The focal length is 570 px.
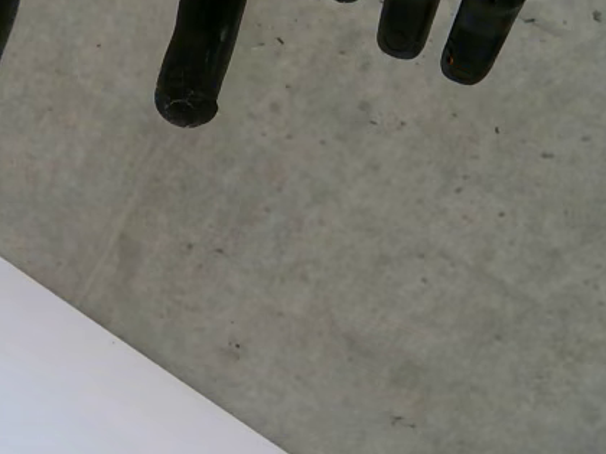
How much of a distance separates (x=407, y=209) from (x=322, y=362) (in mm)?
204

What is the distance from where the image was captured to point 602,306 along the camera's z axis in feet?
2.093

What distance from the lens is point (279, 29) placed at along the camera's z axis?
667 mm

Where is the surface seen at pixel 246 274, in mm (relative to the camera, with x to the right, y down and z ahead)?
(-70, 57, 691)

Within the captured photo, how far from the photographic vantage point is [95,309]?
2.370 ft

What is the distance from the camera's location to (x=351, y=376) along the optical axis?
681mm

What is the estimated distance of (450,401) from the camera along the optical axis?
0.666 meters

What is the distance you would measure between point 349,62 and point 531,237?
0.276 meters

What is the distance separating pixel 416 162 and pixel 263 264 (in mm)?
213

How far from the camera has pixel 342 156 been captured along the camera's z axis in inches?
26.21

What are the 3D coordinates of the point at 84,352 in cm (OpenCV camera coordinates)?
(-25.5, 14.7, 64.6)

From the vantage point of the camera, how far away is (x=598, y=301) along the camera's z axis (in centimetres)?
63.8

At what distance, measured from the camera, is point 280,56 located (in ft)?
2.194

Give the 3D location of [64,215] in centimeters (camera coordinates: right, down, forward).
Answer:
(-31.6, -1.5, 72.2)

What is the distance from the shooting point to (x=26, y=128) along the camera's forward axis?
72.2cm

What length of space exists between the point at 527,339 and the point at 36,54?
2.277 feet

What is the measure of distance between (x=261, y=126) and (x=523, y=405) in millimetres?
425

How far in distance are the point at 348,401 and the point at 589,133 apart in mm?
394
